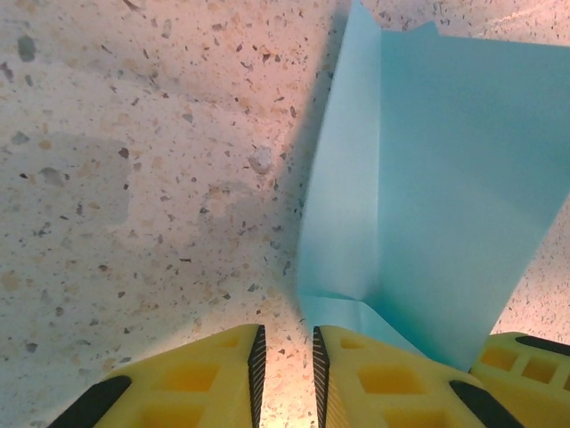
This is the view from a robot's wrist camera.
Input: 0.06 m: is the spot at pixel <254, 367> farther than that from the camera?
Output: yes
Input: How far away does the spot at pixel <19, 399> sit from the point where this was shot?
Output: 0.081 m
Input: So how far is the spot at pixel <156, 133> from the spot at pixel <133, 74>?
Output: 0.016 m
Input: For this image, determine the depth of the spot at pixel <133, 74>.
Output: 0.089 m
